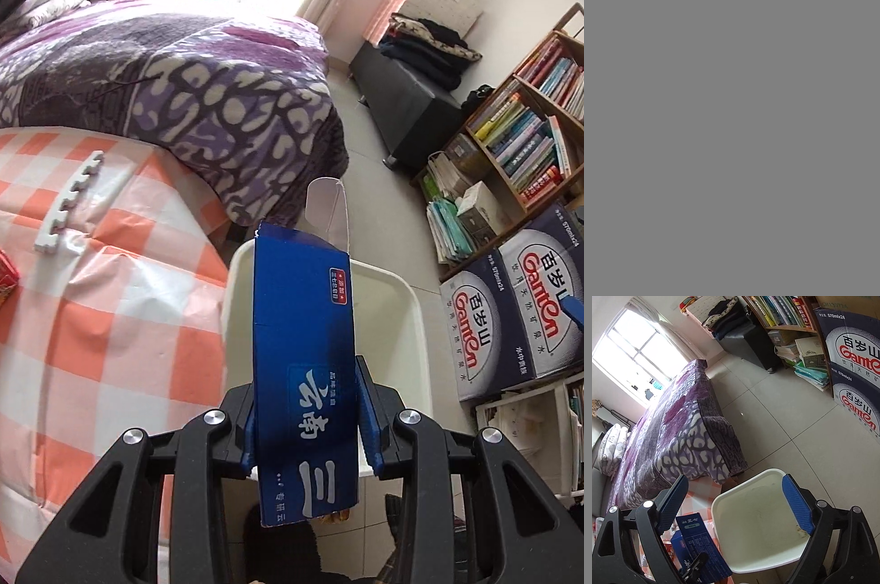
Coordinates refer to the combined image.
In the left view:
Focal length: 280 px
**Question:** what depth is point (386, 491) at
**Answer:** 433 millimeters.

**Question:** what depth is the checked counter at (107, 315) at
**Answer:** 184 millimeters.

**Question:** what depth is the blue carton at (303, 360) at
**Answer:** 89 millimeters.

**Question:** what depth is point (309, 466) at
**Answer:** 80 millimeters.

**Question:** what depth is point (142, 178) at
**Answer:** 263 millimeters.

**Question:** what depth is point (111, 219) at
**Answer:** 225 millimeters.

